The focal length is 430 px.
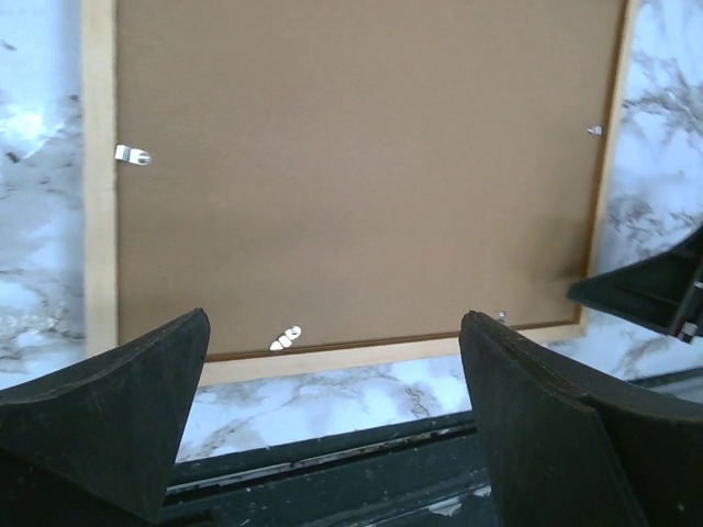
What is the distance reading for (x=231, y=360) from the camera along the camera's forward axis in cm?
28.2

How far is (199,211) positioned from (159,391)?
0.565 feet

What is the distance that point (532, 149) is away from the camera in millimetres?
384

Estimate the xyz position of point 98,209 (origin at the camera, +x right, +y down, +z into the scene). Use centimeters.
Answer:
(-14.1, -3.3, 23.4)

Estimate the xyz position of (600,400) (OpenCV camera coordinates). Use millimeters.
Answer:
(42, 22, 73)

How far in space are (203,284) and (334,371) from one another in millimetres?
119

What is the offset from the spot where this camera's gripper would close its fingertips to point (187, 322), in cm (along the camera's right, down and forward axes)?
(-4.4, -0.3, -2.0)

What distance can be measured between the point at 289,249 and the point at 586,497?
0.795 feet

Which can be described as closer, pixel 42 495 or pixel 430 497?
pixel 42 495

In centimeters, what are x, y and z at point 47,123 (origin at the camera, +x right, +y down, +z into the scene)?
(-15.8, -7.5, 22.0)

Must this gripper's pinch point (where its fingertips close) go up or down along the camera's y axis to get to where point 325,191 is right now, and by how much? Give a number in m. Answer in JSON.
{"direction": "up", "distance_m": 0.072}

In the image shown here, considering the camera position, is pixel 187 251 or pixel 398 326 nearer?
pixel 187 251

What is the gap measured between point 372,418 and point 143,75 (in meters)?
0.29

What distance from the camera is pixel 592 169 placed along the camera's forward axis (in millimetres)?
426

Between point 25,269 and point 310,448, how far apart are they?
0.22 m

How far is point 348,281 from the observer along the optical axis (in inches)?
12.45

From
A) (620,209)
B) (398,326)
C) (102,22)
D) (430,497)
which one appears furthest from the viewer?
(620,209)

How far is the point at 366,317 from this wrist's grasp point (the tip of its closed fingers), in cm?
18.2

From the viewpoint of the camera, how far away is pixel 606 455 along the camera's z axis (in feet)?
0.21

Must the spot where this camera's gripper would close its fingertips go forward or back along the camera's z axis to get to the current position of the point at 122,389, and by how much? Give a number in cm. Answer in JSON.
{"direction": "back", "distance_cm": 5.7}

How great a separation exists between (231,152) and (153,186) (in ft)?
0.16

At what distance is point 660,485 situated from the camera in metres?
0.06

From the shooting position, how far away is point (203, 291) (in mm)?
271

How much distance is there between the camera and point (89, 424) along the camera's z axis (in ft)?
0.26

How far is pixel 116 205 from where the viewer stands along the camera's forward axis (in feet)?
0.79

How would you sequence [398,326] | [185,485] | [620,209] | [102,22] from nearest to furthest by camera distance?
1. [102,22]
2. [185,485]
3. [398,326]
4. [620,209]

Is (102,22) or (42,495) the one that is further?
(102,22)
